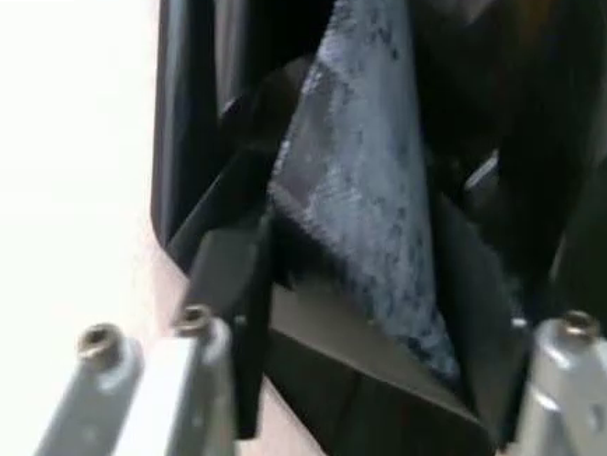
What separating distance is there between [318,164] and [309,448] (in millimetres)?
199

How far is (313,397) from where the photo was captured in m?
0.249

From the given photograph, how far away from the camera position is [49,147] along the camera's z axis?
0.212 m

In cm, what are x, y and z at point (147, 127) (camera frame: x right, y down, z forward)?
(-8.0, -3.8, 23.6)

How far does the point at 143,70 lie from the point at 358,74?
0.162 metres

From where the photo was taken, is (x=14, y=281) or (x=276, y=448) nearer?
(x=14, y=281)

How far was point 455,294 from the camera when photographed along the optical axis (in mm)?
113

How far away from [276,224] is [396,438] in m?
0.183

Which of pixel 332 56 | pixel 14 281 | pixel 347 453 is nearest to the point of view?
pixel 332 56

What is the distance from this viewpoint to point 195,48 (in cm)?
22.1

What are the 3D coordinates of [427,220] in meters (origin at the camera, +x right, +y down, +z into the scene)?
(0.032, -0.001, 0.116)

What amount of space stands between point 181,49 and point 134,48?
30mm

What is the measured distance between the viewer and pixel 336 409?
253 mm

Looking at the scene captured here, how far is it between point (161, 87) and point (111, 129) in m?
0.029

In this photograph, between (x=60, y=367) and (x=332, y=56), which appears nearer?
(x=332, y=56)

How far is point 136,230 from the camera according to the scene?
230 millimetres

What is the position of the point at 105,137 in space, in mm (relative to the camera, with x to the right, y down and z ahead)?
(-96, -33, 225)

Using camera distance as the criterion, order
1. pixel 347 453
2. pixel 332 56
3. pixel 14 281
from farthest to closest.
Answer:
pixel 347 453, pixel 14 281, pixel 332 56

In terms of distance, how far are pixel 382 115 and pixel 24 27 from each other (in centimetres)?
18.2

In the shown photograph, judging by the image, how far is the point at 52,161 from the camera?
212 millimetres

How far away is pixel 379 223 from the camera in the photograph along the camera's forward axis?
11.1 centimetres

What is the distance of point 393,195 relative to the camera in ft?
0.366

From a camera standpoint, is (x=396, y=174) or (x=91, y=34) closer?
(x=396, y=174)
